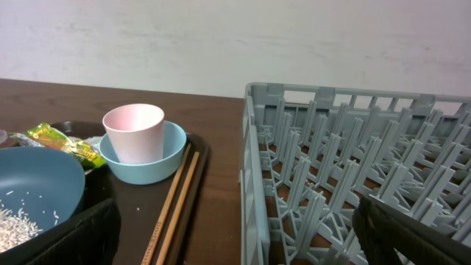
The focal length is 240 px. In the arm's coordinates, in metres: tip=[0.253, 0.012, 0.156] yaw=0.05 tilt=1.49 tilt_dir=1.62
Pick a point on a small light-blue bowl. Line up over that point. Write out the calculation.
Small light-blue bowl: pixel (143, 174)
Going straight down, the gripper lands: below the image
Offset right in the image ≈ -0.115 m
Offset up in the image ≈ 0.178 m
Image right, in the arm's axes = (cos(yaw), sin(yaw)) = (cos(0.05), sin(0.05)) = (0.999, 0.050)
Image up, in the arm's axes = (-sin(yaw), cos(yaw)) = (-0.050, 0.999)
Move = offset right · image right + offset up · image up = -0.115 · (0.999, 0.050) + 0.178 · (-0.050, 0.999) = (-0.124, 0.172) m
Target = tip + move = (0.253, 0.012) + (-0.124, 0.172) = (0.129, 0.184) m
Length of the move = √((-0.124)² + 0.172²) = 0.212 m
Lined up already (within 0.02 m)? 0.212 ≥ 0.02, so no
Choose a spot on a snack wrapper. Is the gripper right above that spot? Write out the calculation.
Snack wrapper: pixel (45, 136)
Going straight down, the gripper lands: below the image
Offset right in the image ≈ -0.268 m
Offset up in the image ≈ 0.223 m
Image right, in the arm's axes = (cos(yaw), sin(yaw)) = (cos(0.05), sin(0.05)) = (0.999, 0.050)
Image up, in the arm's axes = (-sin(yaw), cos(yaw)) = (-0.050, 0.999)
Move = offset right · image right + offset up · image up = -0.268 · (0.999, 0.050) + 0.223 · (-0.050, 0.999) = (-0.279, 0.209) m
Target = tip + move = (0.253, 0.012) + (-0.279, 0.209) = (-0.026, 0.221) m
Length of the move = √((-0.279)² + 0.209²) = 0.349 m
Lined up (within 0.02 m)? 0.349 ≥ 0.02, so no
